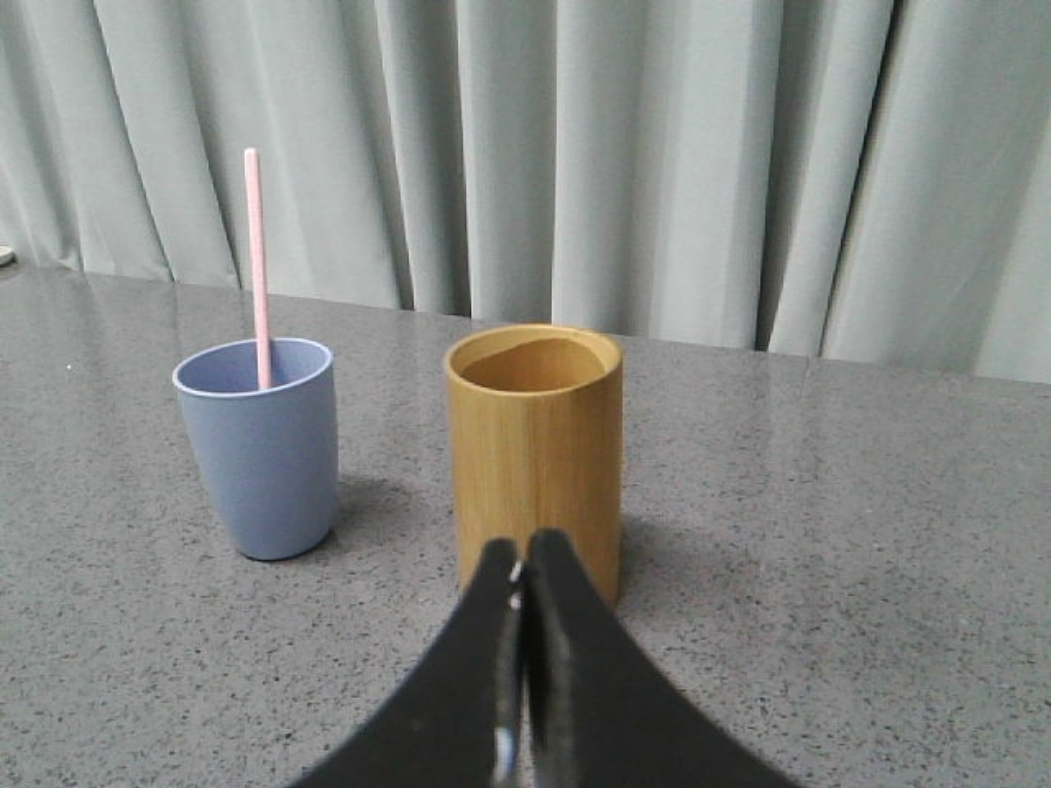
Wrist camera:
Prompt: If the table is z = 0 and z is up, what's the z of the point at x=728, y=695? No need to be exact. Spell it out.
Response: zero millimetres

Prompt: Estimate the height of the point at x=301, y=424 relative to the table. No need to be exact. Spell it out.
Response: eighty-two millimetres

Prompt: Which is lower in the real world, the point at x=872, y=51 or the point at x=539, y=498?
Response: the point at x=539, y=498

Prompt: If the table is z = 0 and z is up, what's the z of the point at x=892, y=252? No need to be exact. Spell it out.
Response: ninety-four millimetres

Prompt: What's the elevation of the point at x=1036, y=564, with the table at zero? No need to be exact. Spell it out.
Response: zero millimetres

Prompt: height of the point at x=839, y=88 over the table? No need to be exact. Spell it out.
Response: two hundred thirteen millimetres

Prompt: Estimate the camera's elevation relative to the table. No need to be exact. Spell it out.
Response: two hundred sixty-five millimetres

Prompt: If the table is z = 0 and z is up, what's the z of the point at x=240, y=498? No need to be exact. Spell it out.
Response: forty-three millimetres

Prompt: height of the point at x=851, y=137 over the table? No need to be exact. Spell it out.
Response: one hundred seventy-eight millimetres

